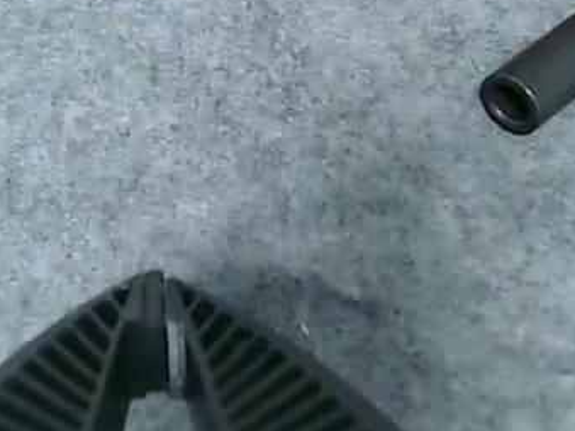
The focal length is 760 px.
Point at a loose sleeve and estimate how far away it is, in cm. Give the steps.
Pixel: (550, 72)
Edge pixels: (532, 45), (572, 99)
Span in the image = √((572 − 532)² + (99 − 45)²) = 67 px
Actual span ≈ 1.7 cm
Depth = focal length × actual span ÷ span in the image = 760 × 1.7 ÷ 67 = 19.3 cm
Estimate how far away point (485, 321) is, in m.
0.178
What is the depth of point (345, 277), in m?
0.181
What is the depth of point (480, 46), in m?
0.214
